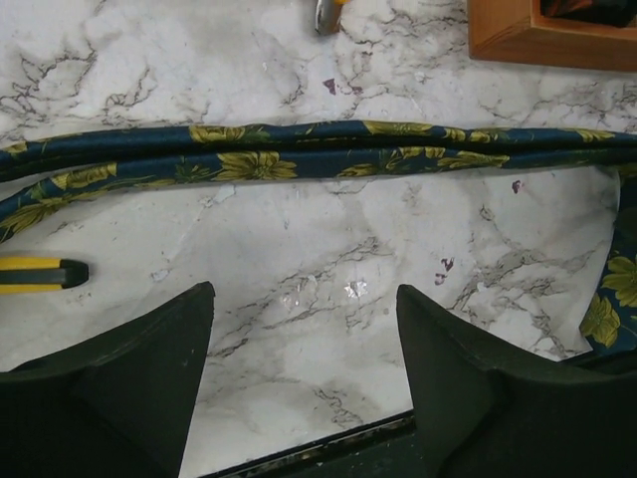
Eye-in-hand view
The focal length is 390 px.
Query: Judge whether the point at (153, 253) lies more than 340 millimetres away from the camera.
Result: no
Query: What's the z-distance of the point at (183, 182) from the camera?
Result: about 194 millimetres
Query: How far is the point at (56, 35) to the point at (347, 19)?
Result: about 150 millimetres
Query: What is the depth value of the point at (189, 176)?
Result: about 182 millimetres
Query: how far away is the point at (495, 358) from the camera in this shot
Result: about 79 millimetres
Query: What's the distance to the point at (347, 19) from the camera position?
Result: about 226 millimetres
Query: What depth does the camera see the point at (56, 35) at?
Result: about 177 millimetres
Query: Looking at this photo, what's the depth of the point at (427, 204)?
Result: about 253 millimetres
